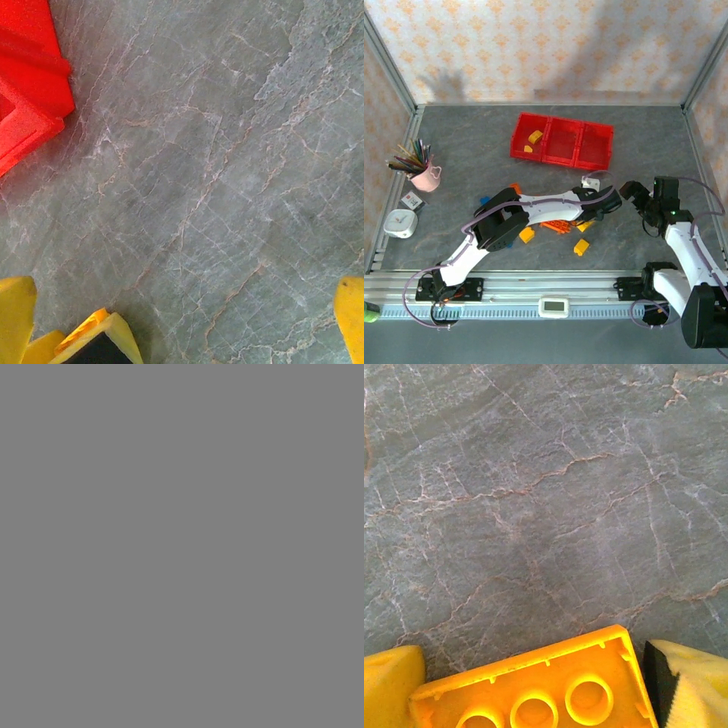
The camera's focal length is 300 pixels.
What is the depth value of the yellow brick at <536, 698> in centimetres? Just the number.

8

What's the spatial distance between the yellow brick at <536, 698> and the spot at pixel <530, 546> in centimetres? Just the number.

4

I want to know how far the spot at pixel <670, 553> is from the camera. I need it in centimetres. Just the number.

10

How far do you reckon the table at <522, 478> is from the spot at pixel <420, 664> in centimetres? Just the number.

7

